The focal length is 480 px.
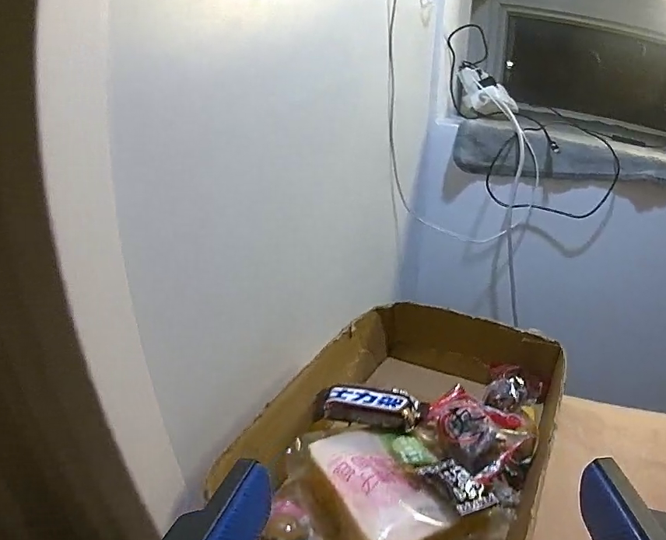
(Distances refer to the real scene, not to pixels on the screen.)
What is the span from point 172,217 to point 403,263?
0.495 meters

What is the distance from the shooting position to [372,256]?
0.557 metres

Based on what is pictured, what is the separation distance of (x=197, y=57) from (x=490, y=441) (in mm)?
272

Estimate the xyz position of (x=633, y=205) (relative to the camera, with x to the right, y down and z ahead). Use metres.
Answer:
(0.448, -0.113, 0.623)

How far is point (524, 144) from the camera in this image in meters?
0.655

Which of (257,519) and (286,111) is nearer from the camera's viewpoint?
(257,519)

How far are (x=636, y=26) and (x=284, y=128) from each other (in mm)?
1300

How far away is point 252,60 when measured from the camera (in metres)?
0.268

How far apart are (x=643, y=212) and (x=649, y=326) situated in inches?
7.85

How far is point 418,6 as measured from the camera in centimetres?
55.7

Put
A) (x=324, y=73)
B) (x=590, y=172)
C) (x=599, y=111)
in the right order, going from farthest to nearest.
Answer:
(x=599, y=111) → (x=590, y=172) → (x=324, y=73)

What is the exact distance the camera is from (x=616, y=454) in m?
0.298

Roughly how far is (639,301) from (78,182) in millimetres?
776

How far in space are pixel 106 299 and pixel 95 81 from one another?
87 mm

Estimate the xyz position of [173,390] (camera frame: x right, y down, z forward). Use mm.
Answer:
(-89, 62, 248)

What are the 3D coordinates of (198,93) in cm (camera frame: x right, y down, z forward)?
(-7.2, -9.1, 23.1)

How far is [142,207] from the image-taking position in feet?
0.692

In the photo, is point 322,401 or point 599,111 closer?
point 322,401

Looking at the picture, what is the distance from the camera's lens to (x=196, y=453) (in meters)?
0.269

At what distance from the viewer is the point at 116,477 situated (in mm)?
201

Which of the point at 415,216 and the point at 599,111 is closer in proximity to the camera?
the point at 415,216

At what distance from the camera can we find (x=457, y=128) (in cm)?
69.1

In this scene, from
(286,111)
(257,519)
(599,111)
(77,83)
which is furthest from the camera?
(599,111)
